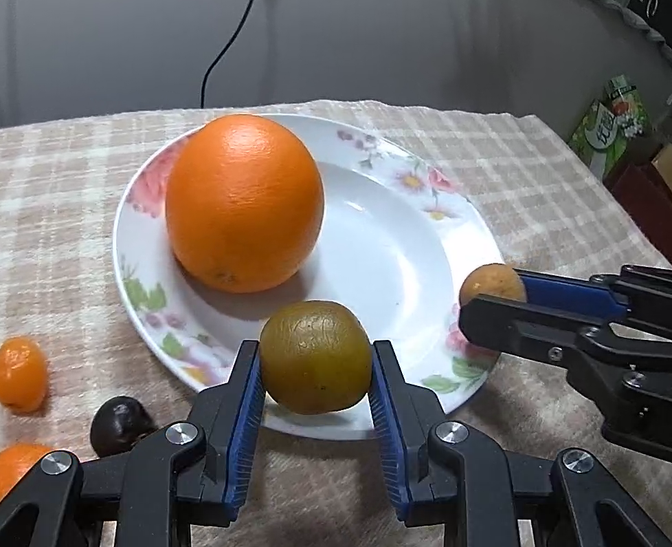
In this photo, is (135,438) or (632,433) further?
(135,438)

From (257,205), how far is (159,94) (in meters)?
0.346

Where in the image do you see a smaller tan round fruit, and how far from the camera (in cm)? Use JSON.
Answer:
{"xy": [490, 283], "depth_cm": 15.2}

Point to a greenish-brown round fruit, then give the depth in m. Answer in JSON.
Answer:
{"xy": [317, 356], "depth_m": 0.107}

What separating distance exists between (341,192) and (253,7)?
270mm

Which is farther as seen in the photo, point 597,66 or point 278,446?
point 597,66

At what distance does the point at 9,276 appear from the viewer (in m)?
0.153

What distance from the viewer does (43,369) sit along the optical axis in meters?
0.128

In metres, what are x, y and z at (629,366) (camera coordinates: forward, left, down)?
(0.099, -0.085, 0.028)

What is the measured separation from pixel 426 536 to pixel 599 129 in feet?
2.696

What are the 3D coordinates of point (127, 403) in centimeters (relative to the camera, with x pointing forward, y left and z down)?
(12.7, 7.0, 4.5)

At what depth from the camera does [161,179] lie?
0.589 feet

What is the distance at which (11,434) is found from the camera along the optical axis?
0.117 m

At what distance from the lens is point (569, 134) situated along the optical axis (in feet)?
2.444

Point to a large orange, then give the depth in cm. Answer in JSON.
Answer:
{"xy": [244, 203], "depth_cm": 14.1}

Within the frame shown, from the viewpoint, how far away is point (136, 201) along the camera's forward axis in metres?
0.163

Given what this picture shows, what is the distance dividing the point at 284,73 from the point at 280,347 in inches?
16.42

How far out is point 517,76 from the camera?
0.572 m

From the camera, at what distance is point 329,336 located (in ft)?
0.360

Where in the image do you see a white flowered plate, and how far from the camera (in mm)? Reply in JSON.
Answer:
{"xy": [394, 263], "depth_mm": 217}
